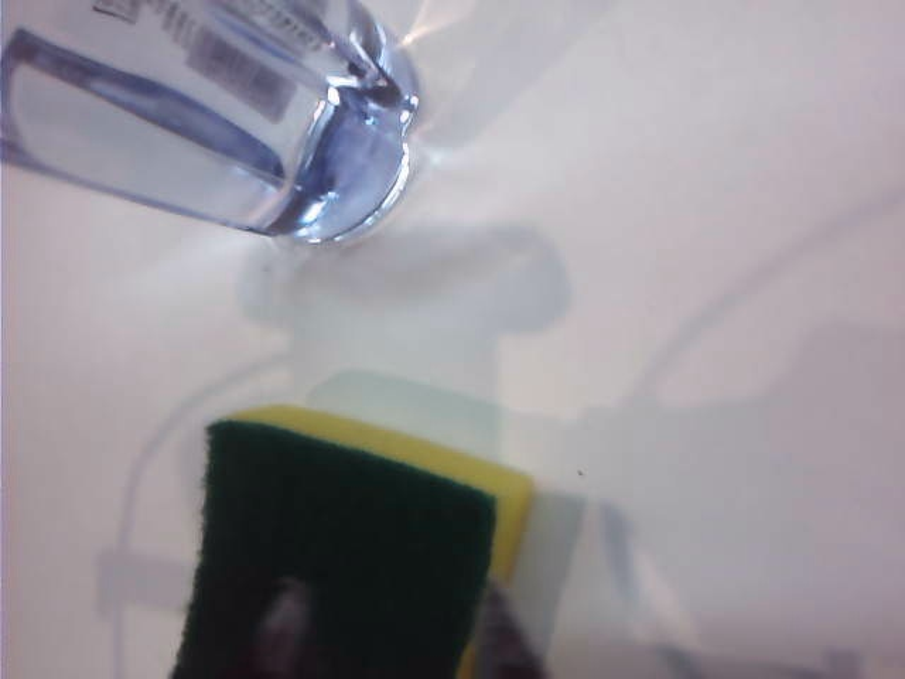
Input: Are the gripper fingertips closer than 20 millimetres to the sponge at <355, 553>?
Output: nope
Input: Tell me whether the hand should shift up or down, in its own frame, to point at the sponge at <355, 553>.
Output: down
